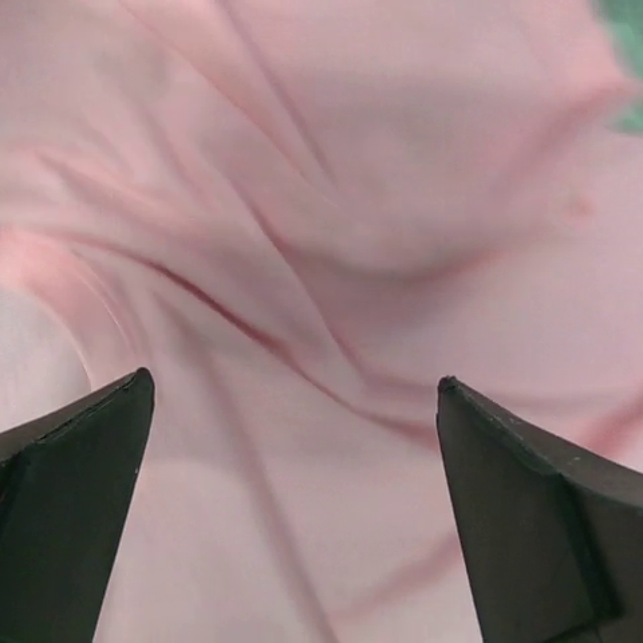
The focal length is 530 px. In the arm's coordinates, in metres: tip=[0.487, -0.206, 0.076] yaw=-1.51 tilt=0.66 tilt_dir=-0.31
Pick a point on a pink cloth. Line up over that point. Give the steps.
Pink cloth: at (308, 208)
Spot straight below the gripper: (261, 333)
Error right in the picture ≈ 0.018 m
Error up in the picture ≈ 0.047 m
Picture right, in the arm's axes = (cos(yaw), sin(yaw)) = (cos(-1.51), sin(-1.51)) = (0.061, -0.998)
Picture up, in the arm's axes = (-sin(yaw), cos(yaw)) = (0.998, 0.061)
Move = error right × picture right + error up × picture up = 0.018 × (0.061, -0.998) + 0.047 × (0.998, 0.061) = (0.048, -0.015) m
New position = tip + move = (0.487, -0.206) + (0.048, -0.015) = (0.535, -0.221) m
Distance to move = √(0.048² + (-0.015)²) = 0.050 m
Lined up to begin with (within 0.02 m)? 0.050 ≥ 0.02, so no
